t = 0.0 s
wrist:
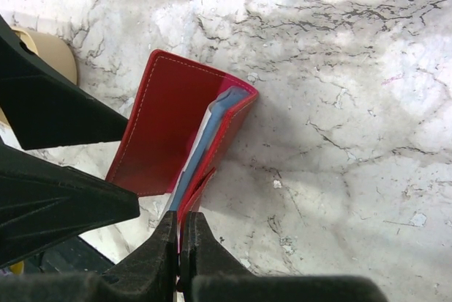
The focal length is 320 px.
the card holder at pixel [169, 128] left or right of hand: left
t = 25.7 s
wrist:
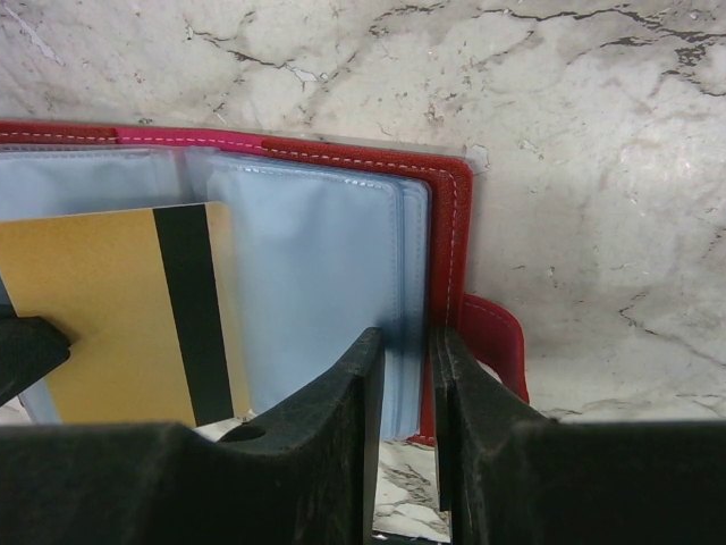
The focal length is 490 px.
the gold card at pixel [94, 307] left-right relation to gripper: left
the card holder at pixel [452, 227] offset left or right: 1.3cm right
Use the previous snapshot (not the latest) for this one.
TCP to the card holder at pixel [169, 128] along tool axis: 7.2cm
